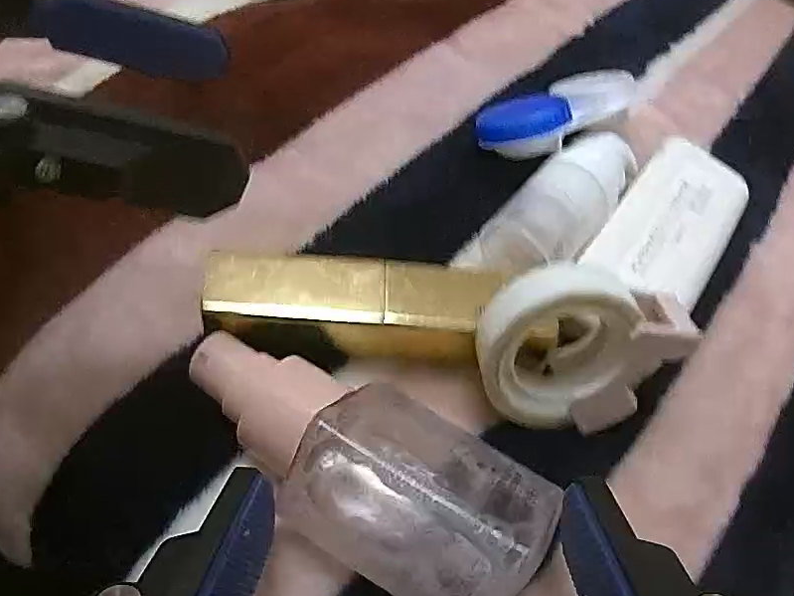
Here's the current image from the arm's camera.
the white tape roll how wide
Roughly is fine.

I'd put it at 40 millimeters.

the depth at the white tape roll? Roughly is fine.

Estimated at 130 millimeters.

